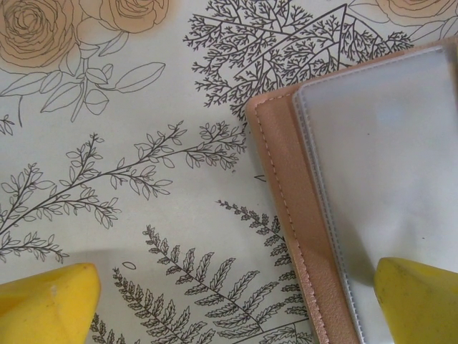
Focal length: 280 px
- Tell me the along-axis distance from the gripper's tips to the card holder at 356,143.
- Approx. 2.1 cm.
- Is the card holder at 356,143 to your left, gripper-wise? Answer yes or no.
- no
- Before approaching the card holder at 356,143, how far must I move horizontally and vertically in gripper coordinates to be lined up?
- Right 4.1 cm, then up 3.9 cm.
